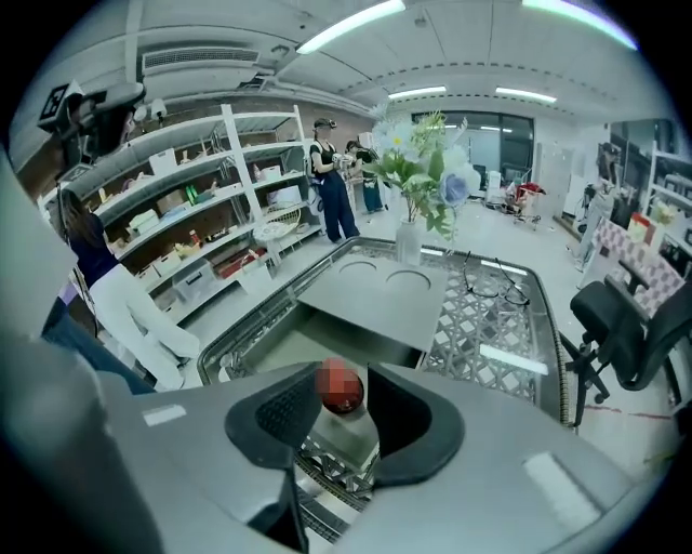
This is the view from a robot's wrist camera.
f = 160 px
**Question:** does the camera sit more than 0.64 m from the box at 380,298
Return a boolean.
**Answer:** false

